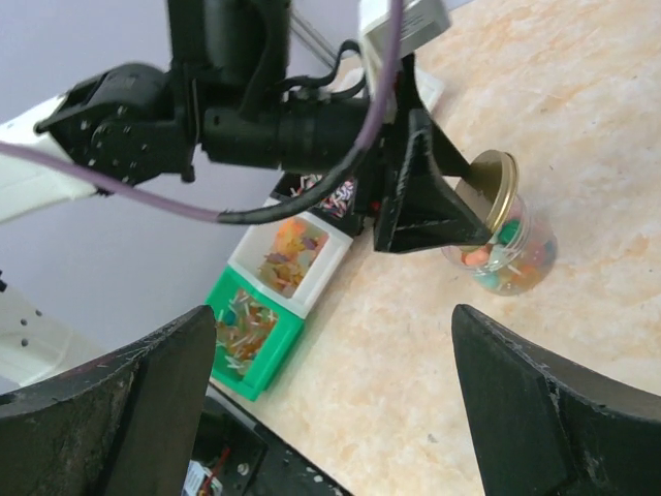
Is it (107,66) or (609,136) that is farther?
(107,66)

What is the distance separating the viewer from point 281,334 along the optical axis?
0.566 m

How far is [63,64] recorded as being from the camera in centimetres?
74.3

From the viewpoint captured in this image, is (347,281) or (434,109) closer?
(347,281)

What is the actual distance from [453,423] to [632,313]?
16.6cm

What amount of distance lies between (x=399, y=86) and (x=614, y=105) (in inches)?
9.69

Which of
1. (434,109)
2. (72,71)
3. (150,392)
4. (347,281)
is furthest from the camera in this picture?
(72,71)

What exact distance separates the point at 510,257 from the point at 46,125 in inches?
13.49

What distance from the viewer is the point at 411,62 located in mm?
316

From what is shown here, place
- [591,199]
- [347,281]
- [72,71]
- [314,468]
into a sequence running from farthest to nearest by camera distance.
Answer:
1. [72,71]
2. [347,281]
3. [314,468]
4. [591,199]

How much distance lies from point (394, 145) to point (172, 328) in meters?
0.202

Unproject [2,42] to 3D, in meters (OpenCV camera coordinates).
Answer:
(-0.503, -0.315, 0.697)

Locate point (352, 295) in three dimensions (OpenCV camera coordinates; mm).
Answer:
(29, 59, 564)

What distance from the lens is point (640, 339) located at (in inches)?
12.00

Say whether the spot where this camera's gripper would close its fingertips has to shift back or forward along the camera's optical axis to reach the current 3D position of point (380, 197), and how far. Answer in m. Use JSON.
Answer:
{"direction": "forward", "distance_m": 0.160}

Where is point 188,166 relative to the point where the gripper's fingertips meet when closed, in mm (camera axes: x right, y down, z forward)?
(-93, -74, 144)

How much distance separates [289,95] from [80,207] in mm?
611

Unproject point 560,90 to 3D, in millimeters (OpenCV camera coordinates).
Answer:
(250, -171, 475)

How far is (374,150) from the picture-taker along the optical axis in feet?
0.944

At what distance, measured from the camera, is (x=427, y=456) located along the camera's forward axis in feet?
1.254

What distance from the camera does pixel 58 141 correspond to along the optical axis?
28.1cm

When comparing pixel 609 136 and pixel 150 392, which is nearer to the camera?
pixel 150 392

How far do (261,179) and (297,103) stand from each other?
2.196ft

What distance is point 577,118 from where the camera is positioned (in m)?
0.438

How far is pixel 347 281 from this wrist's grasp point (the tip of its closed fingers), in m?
0.435

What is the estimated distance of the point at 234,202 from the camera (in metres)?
0.921

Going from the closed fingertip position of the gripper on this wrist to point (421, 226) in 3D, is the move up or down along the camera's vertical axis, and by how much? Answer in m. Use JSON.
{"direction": "up", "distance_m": 0.036}
